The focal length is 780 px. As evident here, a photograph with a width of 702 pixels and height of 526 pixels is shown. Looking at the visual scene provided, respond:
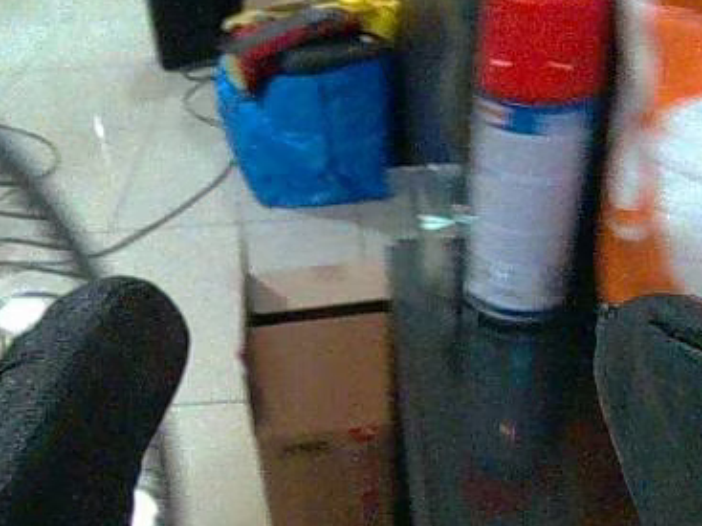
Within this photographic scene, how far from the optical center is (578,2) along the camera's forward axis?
0.356m

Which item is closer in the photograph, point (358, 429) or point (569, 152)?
point (569, 152)

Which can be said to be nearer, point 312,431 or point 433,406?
point 433,406

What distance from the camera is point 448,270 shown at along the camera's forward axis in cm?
56.3

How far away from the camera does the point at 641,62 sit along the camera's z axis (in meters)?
0.335

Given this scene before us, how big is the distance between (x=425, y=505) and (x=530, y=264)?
0.150m

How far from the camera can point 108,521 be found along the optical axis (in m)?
0.074

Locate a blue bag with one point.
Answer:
(308, 123)

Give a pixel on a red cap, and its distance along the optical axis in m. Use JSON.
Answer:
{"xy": [544, 37], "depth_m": 0.366}

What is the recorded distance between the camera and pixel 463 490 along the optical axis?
1.394 ft

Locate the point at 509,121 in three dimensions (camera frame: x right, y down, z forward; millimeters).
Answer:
(82, -73, 402)

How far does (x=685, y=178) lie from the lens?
0.323 meters

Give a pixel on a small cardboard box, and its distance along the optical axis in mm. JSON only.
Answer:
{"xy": [318, 421], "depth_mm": 886}

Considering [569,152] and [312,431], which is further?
[312,431]

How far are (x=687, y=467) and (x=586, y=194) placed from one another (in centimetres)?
37.0

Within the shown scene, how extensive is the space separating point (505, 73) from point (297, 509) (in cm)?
69.2

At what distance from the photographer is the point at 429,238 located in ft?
1.943

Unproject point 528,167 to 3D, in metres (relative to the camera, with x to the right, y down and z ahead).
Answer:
(0.094, -0.051, 0.416)

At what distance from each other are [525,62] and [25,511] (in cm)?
35.6

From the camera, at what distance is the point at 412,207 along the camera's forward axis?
0.619 m
